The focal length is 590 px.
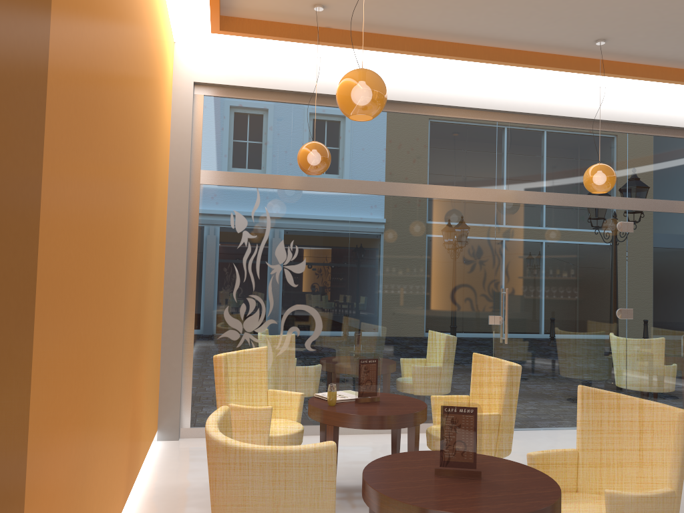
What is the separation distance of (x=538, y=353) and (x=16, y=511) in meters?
5.79

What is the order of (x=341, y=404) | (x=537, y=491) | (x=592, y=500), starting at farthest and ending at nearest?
(x=341, y=404) > (x=592, y=500) > (x=537, y=491)

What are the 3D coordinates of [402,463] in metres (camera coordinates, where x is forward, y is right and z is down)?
(2.87, 0.29, 1.00)

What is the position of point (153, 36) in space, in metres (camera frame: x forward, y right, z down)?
(4.25, -1.35, -1.58)

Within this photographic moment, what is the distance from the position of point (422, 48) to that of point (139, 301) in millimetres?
3697

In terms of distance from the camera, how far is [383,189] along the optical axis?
20.6ft

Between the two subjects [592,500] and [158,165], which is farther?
[158,165]

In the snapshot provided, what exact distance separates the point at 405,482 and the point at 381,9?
4.18m

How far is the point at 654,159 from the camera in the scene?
6.96 meters

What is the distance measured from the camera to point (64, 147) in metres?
2.04

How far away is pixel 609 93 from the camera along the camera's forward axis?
6.78 meters

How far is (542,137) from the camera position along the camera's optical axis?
21.9 feet

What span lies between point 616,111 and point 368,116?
14.7 ft

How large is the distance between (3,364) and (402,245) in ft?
16.5

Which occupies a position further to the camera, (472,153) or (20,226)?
(472,153)

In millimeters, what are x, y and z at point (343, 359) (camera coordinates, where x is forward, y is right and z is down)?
(6123, 10, 1067)

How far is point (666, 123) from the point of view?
6911 millimetres

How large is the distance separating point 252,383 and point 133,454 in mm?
1042

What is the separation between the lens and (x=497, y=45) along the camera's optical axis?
19.6 feet

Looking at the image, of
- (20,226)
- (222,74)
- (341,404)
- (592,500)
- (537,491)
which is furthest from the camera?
(222,74)

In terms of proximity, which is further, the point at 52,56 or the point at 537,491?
the point at 537,491

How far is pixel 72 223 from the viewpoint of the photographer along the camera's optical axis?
218cm

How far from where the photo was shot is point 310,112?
616 cm
